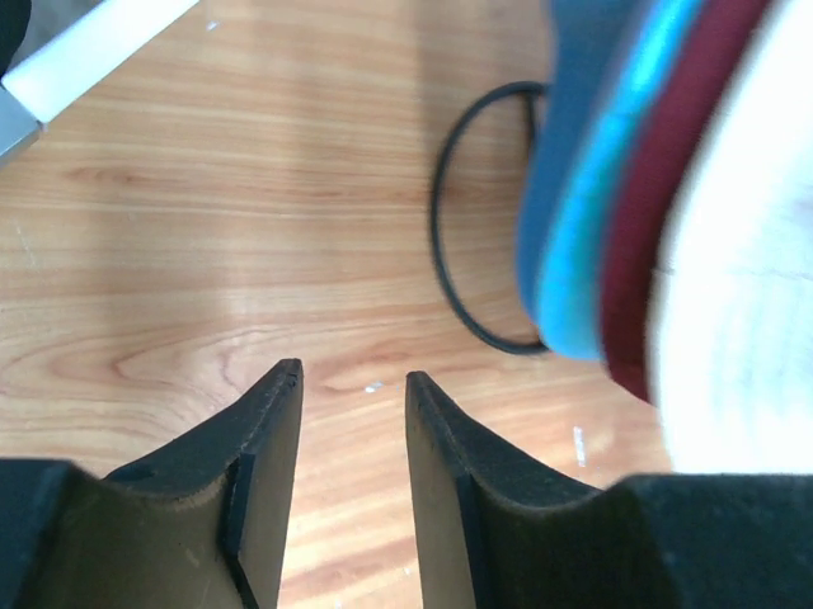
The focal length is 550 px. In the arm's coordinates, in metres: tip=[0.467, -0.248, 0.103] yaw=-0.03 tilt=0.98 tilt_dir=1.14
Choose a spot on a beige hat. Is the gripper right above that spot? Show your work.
Beige hat: pixel (766, 316)
Where the gripper would land: (250, 352)
Offset right in the picture ≈ 0.077 m
Offset up in the picture ≈ 0.018 m
Picture right, in the arm's axes = (cos(yaw), sin(yaw)) = (cos(-0.03), sin(-0.03)) = (1.000, -0.030)
Picture up, in the arm's axes = (-sin(yaw), cos(yaw)) = (0.030, 1.000)
Move = offset right × picture right + offset up × picture up = 0.077 × (1.000, -0.030) + 0.018 × (0.030, 1.000) = (0.078, 0.016) m
New position = tip + move = (0.467, -0.248) + (0.078, 0.016) = (0.545, -0.232) m
Length of the move = √(0.078² + 0.016²) = 0.080 m
Lined up (within 0.02 m)? 0.080 ≥ 0.02, so no
